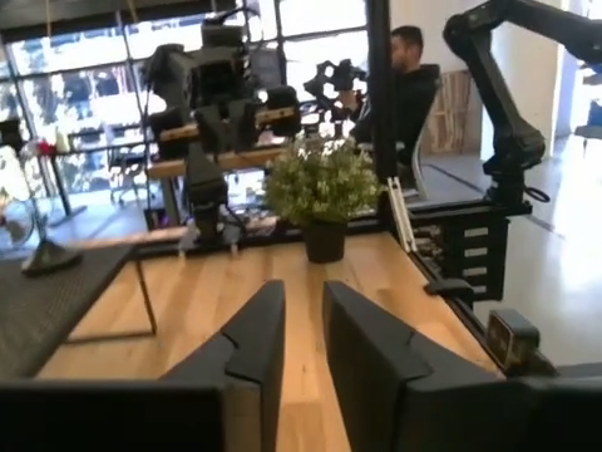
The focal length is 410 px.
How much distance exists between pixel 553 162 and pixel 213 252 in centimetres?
538.2

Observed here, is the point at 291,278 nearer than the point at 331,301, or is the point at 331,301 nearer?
the point at 331,301

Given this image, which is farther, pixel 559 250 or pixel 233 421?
pixel 559 250

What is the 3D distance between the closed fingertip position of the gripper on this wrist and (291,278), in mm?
594

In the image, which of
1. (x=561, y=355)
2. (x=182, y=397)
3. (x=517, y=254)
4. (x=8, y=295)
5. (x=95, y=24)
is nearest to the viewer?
(x=182, y=397)

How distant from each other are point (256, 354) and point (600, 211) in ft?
14.089

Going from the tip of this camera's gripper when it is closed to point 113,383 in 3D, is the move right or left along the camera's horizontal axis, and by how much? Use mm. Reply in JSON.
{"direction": "left", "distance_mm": 18}

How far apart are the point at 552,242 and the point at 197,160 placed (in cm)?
305.0

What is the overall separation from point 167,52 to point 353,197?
0.440m

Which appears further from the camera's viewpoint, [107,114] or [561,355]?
[107,114]

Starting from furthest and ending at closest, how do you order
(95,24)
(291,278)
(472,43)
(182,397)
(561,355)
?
(95,24) → (561,355) → (472,43) → (291,278) → (182,397)

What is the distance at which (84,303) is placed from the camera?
1.219 ft

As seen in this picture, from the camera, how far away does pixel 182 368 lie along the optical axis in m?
0.061

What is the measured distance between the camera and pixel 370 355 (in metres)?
0.070

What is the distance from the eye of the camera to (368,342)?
0.072 metres

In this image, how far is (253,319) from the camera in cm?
7.9

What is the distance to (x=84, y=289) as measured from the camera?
391 millimetres

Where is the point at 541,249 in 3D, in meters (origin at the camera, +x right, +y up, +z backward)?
(1.686, -0.165, -2.988)

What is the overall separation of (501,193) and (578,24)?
32.3 centimetres

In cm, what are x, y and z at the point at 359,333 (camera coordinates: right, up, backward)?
(1.1, -2.0, -7.6)

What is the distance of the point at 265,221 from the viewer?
3.032 ft

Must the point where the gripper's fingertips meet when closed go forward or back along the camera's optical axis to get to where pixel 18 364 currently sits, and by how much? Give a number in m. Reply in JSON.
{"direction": "forward", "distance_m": 0.168}

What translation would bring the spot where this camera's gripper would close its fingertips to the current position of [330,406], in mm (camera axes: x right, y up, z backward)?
(28, -162, -303)

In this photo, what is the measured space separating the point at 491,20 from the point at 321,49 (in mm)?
2997

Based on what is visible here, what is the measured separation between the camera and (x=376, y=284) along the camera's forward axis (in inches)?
25.79

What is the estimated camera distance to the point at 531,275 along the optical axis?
2.638 m

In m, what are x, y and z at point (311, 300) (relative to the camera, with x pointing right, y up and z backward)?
(0.015, -0.114, -0.622)
